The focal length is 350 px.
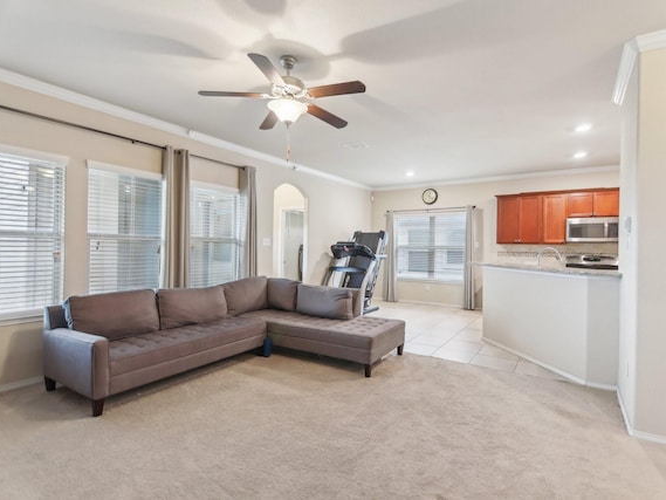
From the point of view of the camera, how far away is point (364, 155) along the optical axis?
5495 mm

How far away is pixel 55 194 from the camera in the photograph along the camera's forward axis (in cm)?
347

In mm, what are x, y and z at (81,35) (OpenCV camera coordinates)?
(-1777, -1516, 2530)

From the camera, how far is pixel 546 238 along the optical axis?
6.08m

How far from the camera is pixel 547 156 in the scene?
17.4ft

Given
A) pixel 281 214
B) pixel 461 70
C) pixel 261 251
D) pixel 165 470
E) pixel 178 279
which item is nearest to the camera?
pixel 165 470

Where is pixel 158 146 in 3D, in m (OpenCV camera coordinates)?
(-2.08, -1.23, 4.24)

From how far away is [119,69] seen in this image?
3002 millimetres

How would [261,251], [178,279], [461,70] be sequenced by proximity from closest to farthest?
[461,70] → [178,279] → [261,251]

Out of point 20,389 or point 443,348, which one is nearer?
point 20,389

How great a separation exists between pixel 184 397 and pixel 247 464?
1.18 m

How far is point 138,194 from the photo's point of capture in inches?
162

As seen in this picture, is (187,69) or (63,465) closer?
(63,465)

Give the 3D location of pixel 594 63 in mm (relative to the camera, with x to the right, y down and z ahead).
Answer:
(2055, -1463, 2634)

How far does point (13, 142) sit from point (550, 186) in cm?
756

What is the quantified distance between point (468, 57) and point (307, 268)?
4783 mm

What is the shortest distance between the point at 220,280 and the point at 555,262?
5.85 m

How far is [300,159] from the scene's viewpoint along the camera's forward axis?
5.88 meters

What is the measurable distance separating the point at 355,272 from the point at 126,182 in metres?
3.98

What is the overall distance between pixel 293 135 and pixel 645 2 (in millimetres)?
3547

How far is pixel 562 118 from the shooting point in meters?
3.78

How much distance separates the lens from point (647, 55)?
2268 millimetres

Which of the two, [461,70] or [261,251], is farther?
[261,251]
